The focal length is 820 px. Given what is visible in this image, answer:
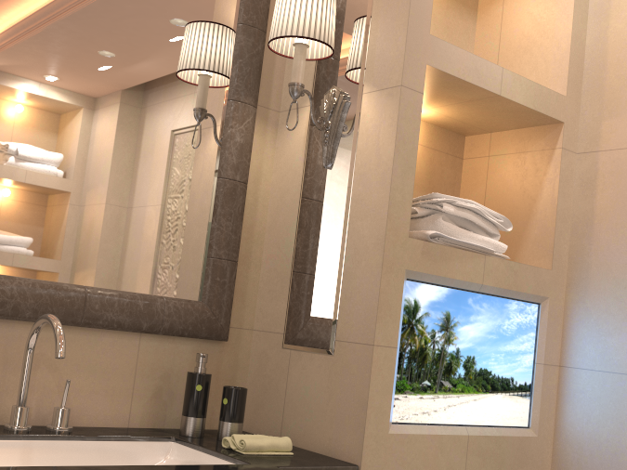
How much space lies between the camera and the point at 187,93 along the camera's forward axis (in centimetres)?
220

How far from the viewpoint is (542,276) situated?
94.3 inches

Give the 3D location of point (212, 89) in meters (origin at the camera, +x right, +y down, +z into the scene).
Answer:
(-0.28, -0.40, 2.25)

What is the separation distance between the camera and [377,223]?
79.6 inches

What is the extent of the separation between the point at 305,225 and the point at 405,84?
1.52 ft

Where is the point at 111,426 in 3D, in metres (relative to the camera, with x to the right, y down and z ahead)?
(-0.51, 0.48, 2.06)

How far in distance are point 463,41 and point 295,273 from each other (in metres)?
1.07

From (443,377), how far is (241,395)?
0.53m

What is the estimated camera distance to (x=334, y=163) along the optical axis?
85.8 inches

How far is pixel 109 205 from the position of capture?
2.04 meters

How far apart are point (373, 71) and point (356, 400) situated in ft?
2.74

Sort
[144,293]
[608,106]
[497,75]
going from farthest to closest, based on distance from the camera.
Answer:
1. [608,106]
2. [497,75]
3. [144,293]

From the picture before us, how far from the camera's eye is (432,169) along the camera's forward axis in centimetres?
266

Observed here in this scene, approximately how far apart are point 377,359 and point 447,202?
1.56 ft

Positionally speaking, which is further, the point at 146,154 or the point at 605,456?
the point at 605,456

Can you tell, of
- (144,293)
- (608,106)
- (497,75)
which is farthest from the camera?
(608,106)

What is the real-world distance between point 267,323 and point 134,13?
901 mm

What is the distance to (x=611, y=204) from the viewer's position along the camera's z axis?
240cm

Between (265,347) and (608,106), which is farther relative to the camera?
(608,106)

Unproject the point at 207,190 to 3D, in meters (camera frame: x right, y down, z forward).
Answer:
(-0.29, -0.12, 2.23)

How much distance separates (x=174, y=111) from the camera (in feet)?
7.11

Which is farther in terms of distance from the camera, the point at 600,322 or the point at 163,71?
the point at 600,322

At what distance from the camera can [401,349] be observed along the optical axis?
6.73 ft
